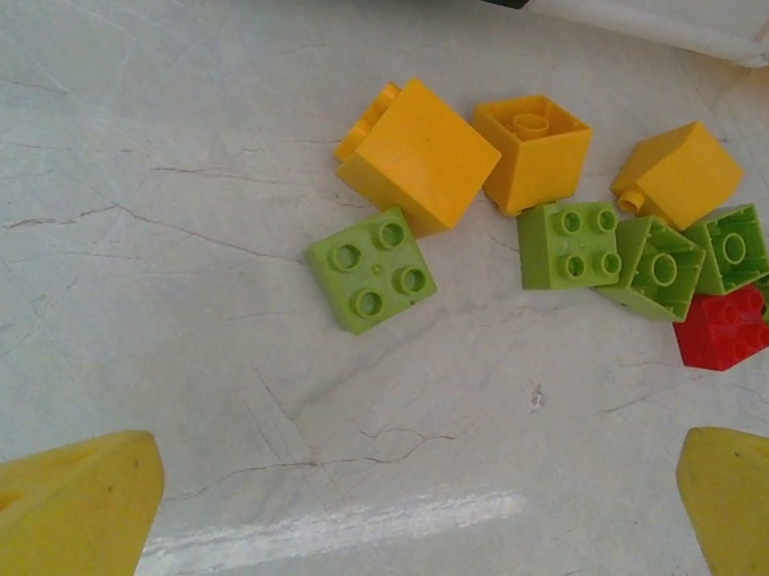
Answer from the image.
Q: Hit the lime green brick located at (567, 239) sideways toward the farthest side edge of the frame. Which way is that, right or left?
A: left
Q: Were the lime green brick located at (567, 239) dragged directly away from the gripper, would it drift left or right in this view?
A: right
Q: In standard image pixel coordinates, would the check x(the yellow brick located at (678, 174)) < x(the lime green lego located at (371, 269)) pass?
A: no
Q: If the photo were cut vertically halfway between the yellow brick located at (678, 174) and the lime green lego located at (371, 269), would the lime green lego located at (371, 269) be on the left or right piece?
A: left
